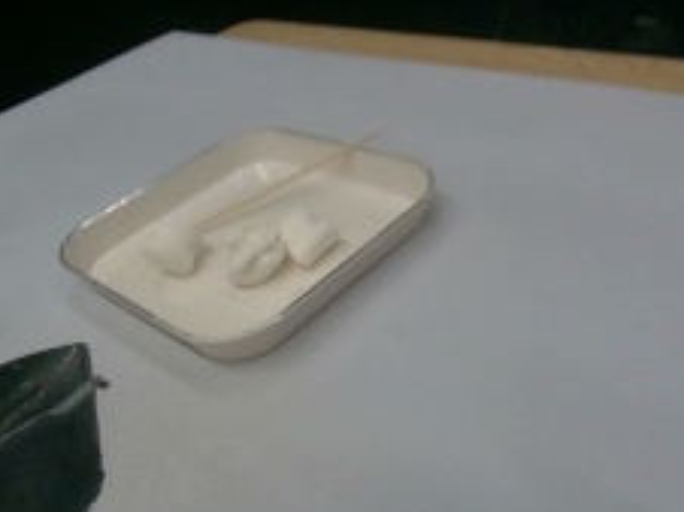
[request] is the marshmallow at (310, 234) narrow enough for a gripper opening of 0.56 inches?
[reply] No.
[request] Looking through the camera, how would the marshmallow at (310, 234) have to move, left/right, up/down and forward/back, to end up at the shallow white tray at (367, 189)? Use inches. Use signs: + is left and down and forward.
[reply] [-1.1, -1.3, 2.0]
